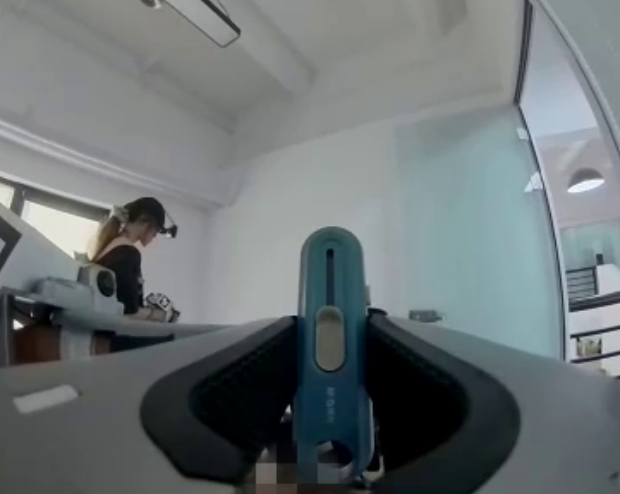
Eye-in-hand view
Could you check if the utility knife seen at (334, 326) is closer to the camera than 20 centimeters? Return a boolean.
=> True
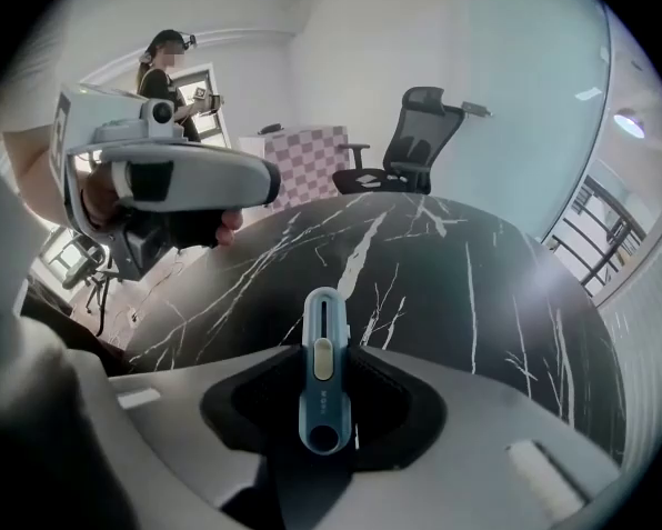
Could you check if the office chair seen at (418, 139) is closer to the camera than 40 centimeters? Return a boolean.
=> False
